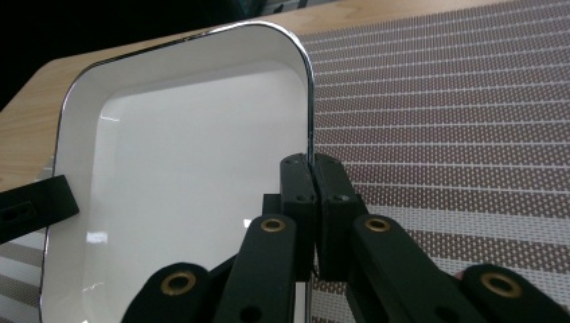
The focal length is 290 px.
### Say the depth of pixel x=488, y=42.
I'd estimate 17.9 cm.

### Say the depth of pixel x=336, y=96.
I'd estimate 19.9 cm.

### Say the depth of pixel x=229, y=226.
I'd estimate 12.8 cm.

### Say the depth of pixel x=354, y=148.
I'd estimate 17.2 cm.

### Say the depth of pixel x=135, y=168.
I'd estimate 16.9 cm.

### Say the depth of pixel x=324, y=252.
I'd estimate 7.4 cm.

